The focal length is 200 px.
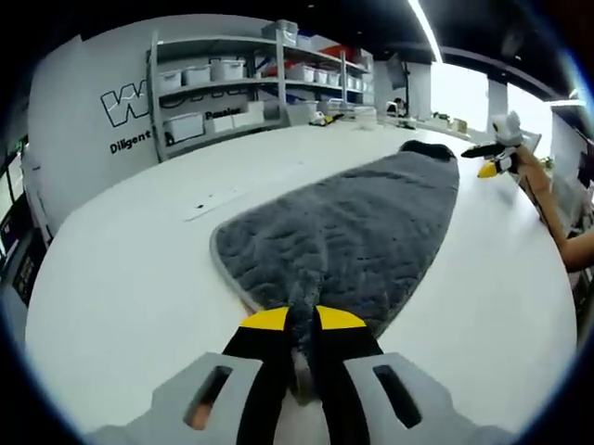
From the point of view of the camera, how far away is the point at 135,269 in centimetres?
16.0

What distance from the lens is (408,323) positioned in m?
0.110

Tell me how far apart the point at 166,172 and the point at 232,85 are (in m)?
2.403

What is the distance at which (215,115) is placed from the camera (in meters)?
2.170

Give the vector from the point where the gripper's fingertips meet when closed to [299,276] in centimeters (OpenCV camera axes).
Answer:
(0.1, -1.1, 1.5)

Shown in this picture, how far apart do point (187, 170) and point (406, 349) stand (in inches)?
22.83

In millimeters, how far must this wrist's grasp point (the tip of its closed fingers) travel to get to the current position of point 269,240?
66

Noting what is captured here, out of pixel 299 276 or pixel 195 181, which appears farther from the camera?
pixel 195 181

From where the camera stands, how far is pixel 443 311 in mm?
110

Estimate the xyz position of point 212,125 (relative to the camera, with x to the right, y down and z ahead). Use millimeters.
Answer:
(-941, -1024, 1758)

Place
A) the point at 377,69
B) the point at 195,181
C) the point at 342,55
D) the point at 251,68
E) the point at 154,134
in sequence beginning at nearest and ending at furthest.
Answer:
the point at 195,181 → the point at 154,134 → the point at 251,68 → the point at 342,55 → the point at 377,69

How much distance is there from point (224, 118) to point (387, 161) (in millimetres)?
2003

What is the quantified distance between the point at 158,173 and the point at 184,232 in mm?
453

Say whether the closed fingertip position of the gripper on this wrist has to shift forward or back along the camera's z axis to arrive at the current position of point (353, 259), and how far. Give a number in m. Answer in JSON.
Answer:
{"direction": "forward", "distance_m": 0.028}

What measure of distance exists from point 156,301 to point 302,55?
3.480 meters

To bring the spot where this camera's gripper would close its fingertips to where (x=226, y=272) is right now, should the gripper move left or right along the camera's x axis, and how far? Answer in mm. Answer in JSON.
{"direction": "left", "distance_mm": 59}

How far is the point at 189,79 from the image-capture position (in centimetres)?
135.3

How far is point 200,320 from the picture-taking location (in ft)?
0.393

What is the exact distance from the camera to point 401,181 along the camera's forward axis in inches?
11.33

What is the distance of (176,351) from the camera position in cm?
9.5

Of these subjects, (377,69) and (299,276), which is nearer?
(299,276)

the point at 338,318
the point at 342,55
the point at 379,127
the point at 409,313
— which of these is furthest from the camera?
the point at 342,55

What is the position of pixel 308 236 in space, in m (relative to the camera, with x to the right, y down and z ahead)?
(0.007, 0.013, 0.179)

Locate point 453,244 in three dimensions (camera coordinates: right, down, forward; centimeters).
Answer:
(17.0, 2.5, 17.0)

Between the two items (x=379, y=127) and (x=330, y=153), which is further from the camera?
(x=379, y=127)

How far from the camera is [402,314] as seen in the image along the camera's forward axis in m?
0.115
